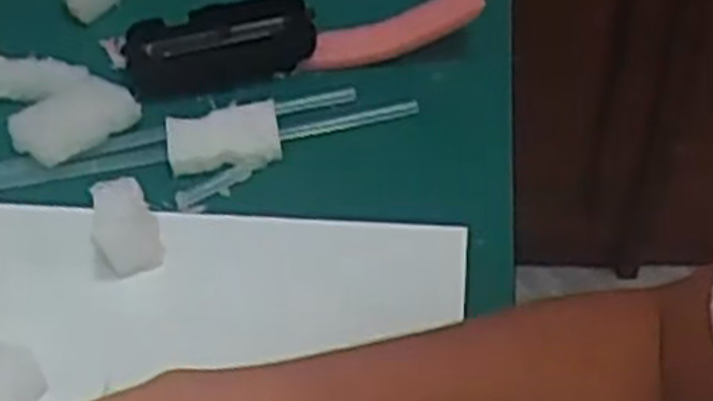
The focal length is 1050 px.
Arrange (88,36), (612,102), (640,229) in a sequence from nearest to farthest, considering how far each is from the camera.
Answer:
(88,36) → (612,102) → (640,229)

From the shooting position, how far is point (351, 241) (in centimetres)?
51.7

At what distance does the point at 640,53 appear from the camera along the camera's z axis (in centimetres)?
117.2

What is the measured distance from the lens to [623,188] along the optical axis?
1307 millimetres

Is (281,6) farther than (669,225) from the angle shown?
No

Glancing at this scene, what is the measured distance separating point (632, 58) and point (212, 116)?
72.9 centimetres

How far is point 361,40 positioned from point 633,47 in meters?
0.637

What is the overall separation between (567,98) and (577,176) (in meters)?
0.126

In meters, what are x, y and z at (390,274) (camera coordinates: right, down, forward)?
(0.016, 0.036, 0.515)

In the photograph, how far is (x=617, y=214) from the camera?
1334 millimetres

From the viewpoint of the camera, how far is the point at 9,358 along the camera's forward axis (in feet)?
1.517

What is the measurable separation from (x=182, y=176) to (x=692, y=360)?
0.281 metres

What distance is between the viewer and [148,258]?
1.660ft

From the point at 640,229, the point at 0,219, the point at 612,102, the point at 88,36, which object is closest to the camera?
the point at 0,219

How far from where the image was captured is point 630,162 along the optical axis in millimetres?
1277

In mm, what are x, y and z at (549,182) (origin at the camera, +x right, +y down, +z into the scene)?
(233, -22, 1277)

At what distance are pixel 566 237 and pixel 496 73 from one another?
759 mm

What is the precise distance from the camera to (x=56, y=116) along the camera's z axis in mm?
578

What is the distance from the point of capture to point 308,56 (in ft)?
2.016

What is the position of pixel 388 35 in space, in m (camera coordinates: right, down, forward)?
(0.019, -0.096, 0.606)

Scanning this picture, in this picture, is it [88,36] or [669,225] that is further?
[669,225]

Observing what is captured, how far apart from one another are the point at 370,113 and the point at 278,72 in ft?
0.225

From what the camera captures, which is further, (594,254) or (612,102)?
(594,254)
